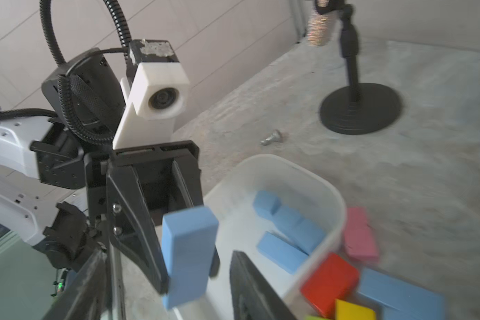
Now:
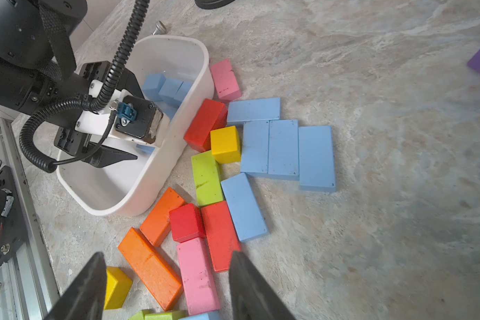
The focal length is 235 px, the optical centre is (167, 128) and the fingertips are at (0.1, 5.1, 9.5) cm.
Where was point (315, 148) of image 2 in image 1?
out of view
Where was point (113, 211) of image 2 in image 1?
out of view
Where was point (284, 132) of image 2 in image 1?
out of view
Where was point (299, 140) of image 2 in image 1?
out of view
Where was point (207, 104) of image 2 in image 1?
[333, 260]
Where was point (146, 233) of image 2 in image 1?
out of view
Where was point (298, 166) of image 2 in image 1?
out of view
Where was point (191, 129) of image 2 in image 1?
[310, 283]
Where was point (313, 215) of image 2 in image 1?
out of view
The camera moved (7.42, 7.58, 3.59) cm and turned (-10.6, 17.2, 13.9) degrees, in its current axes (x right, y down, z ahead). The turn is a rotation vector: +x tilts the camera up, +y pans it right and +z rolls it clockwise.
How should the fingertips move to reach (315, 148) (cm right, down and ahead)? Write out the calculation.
Same point in image 1: out of view, so can't triangulate
Estimated depth ≈ 23.8 cm
Right of the camera ≈ 15.1 cm
Down from the camera ≈ 1.9 cm
Offset = (right, down, depth) − fingertips = (15.1, 1.9, 23.8) − (0.1, 5.1, 9.5) = (15.0, -3.2, 14.3) cm
Between the fingers? no
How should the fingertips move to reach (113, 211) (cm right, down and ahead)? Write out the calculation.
Same point in image 1: out of view, so can't triangulate
Estimated depth ≈ 25.5 cm
Right of the camera ≈ -5.8 cm
Down from the camera ≈ 8.4 cm
Offset = (right, down, depth) − fingertips = (-5.8, 8.4, 25.5) − (0.1, 5.1, 9.5) = (-5.9, 3.3, 16.0) cm
Between the fingers? no
